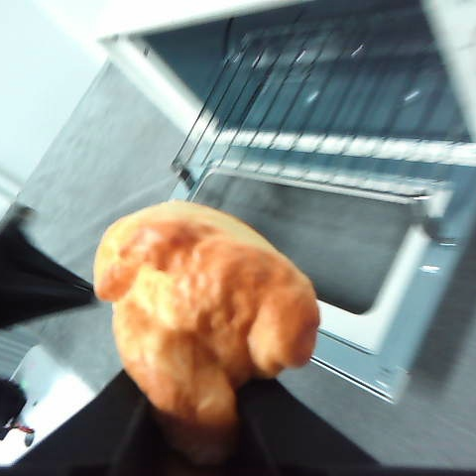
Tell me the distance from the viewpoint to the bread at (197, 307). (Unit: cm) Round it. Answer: 8 centimetres.
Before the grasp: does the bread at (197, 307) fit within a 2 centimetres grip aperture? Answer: Nope.
